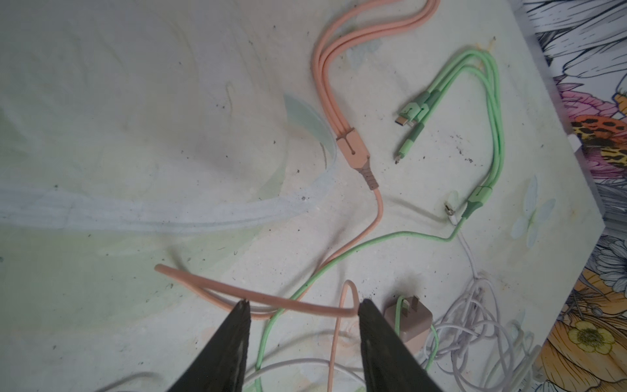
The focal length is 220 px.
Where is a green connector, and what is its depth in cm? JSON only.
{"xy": [482, 192], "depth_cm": 23.5}
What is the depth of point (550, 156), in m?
0.301
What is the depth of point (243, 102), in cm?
13.1
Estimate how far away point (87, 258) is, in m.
0.117
